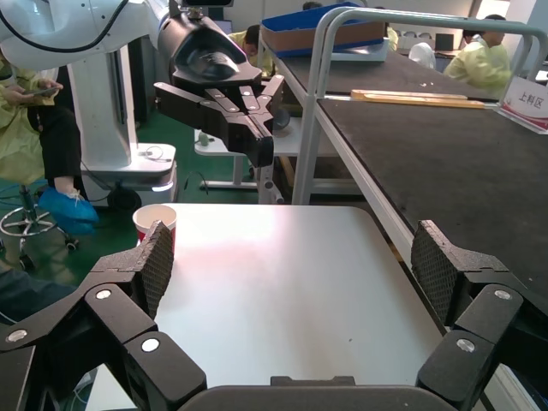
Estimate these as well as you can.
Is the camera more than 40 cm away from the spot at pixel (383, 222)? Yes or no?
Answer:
yes
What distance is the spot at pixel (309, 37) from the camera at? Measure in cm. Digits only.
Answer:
165
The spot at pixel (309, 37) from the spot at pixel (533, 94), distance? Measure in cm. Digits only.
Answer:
95
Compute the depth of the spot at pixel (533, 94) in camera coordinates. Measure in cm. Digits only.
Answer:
100
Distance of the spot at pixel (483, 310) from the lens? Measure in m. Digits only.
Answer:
0.09
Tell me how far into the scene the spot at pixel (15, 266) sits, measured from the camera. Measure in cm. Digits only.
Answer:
183
